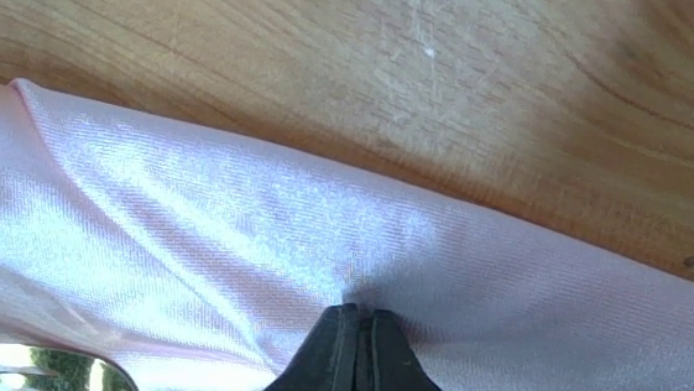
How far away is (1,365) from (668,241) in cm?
14.2

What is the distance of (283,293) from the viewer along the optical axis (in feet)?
0.479

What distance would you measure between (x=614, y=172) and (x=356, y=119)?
4.4 cm

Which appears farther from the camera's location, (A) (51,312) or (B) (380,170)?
(A) (51,312)

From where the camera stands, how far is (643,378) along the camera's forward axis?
12.8cm

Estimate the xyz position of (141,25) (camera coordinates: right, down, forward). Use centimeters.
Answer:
(-3.9, -3.2, 15.2)

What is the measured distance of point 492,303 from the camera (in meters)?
0.133

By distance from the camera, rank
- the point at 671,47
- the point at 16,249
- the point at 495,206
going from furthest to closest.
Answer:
the point at 16,249 > the point at 495,206 > the point at 671,47

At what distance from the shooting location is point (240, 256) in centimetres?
14.6

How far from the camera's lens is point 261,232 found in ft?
0.468

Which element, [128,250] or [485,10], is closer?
[485,10]

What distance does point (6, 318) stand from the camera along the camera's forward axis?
17.2cm

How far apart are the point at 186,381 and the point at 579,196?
0.305 ft

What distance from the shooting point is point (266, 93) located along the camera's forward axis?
0.147 metres

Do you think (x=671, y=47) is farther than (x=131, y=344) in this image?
No

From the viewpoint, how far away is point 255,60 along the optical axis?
14.5 cm

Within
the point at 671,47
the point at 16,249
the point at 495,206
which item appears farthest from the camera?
the point at 16,249

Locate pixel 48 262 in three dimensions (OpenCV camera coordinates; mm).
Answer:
(-59, 13, 157)

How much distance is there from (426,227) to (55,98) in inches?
2.97

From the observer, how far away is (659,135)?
12.1 cm

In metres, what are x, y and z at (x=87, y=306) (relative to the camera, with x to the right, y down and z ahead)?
(-0.053, 0.023, 0.162)
